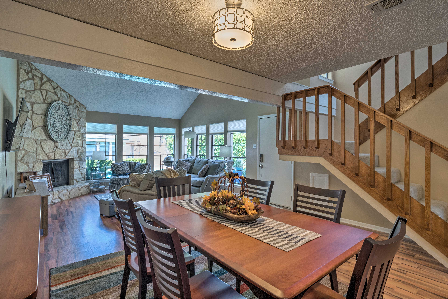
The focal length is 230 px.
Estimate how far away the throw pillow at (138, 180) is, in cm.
399.2
